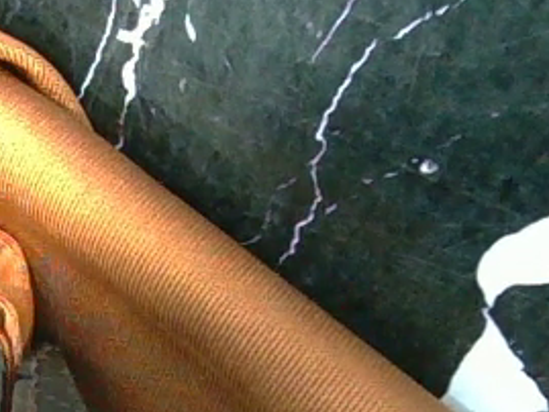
[request] In this picture, how far from the camera is pixel [29, 339]? In millimeters, please.
[reply] 132mm
[request] How far is pixel [117, 370] from me, looking through this camera? In millimeters, please.
[reply] 123mm
[request] does pixel [250, 410] sit further than 70mm away from the lens
Reply YES or NO.
[reply] YES
